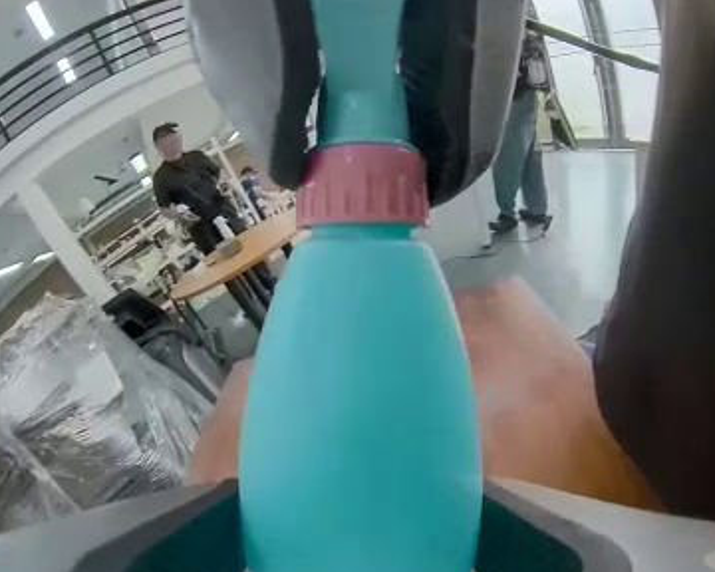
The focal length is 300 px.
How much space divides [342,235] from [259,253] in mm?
1362

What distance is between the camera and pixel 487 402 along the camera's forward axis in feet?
1.01

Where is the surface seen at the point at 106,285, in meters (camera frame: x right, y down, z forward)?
(-2.672, -0.098, 2.679)

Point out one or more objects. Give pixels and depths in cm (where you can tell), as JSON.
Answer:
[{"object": "spray bottle", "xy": [360, 451], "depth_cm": 5.0}, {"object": "pink ring", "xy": [362, 187]}]

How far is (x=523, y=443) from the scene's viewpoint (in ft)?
0.82

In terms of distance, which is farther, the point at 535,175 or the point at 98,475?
the point at 535,175

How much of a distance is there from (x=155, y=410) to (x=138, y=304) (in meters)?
0.89

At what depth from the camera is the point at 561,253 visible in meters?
1.74

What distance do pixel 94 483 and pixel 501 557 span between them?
60.0 cm

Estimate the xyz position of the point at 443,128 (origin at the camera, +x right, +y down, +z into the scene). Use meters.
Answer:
(0.018, -0.034, 0.060)

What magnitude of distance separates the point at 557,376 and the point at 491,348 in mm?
94

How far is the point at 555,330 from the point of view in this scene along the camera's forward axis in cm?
35.8

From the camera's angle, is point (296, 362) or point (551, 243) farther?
point (551, 243)

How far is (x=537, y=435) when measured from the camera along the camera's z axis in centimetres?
25.2

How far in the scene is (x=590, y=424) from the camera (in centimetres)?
23.6

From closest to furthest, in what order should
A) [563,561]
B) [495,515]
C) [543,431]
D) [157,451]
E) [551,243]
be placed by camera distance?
[563,561] → [495,515] → [543,431] → [157,451] → [551,243]

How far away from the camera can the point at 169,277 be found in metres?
3.08

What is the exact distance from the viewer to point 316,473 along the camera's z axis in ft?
0.17
